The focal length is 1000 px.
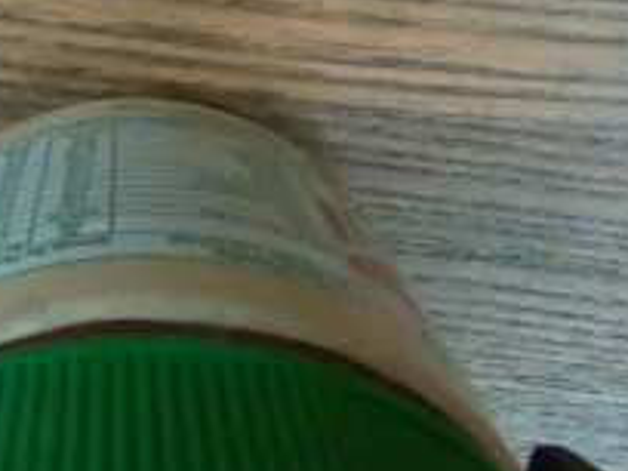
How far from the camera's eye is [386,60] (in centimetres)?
12.6

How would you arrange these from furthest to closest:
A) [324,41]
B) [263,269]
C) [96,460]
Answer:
[324,41] > [263,269] > [96,460]

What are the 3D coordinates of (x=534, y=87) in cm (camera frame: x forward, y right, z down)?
(13.1, 2.7, -1.9)

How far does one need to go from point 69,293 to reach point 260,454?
0.020 meters

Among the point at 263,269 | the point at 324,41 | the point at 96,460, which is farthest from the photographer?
the point at 324,41

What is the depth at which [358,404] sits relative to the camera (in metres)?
0.070

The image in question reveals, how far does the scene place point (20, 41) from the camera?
0.382 ft

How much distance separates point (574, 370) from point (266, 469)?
96 millimetres

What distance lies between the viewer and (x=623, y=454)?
0.156 meters

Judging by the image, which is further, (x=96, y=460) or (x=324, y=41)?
(x=324, y=41)

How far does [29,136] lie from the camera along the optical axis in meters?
0.112

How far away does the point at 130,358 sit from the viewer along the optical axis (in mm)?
67

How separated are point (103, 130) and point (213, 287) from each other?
40 mm

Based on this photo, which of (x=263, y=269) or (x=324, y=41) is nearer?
(x=263, y=269)

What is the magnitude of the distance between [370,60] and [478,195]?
24 mm

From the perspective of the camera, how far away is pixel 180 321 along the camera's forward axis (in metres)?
0.070

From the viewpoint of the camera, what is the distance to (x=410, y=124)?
0.427ft

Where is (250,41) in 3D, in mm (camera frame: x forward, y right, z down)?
(122, -8, -24)

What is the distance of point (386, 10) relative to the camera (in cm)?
12.4

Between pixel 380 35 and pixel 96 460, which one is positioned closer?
pixel 96 460

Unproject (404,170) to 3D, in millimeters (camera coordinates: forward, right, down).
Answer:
(132, 11, -9)
